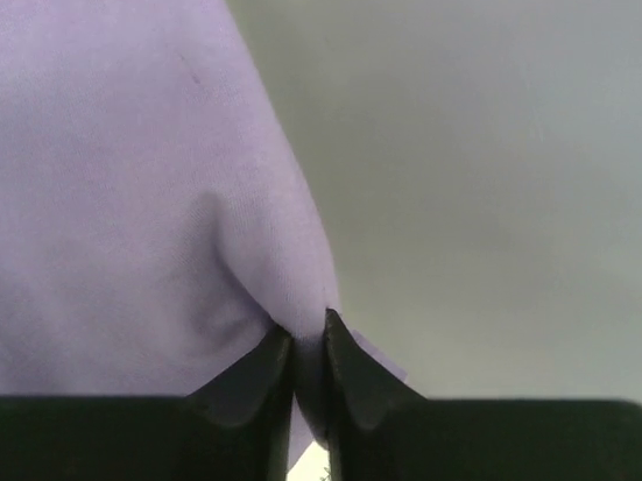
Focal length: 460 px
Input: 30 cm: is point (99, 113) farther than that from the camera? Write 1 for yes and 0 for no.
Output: 0
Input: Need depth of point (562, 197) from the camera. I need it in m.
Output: Somewhere near 0.164 m.
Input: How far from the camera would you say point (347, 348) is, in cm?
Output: Looks like 10.7 cm.
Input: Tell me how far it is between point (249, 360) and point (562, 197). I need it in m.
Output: The distance is about 0.128 m.
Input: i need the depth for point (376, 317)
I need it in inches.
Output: 8.3 in or so.
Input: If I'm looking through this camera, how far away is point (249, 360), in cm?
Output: 9.9 cm, roughly.
